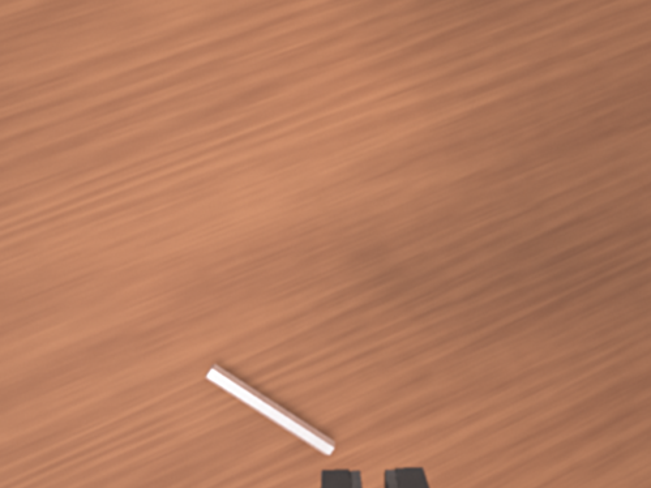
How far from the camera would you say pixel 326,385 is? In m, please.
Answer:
0.212
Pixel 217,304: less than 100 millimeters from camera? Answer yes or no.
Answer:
No
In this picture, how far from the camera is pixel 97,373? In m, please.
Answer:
0.192
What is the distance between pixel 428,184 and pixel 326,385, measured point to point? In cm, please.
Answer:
8.9
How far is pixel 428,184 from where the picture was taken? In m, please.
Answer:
0.215
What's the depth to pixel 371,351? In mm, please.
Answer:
215
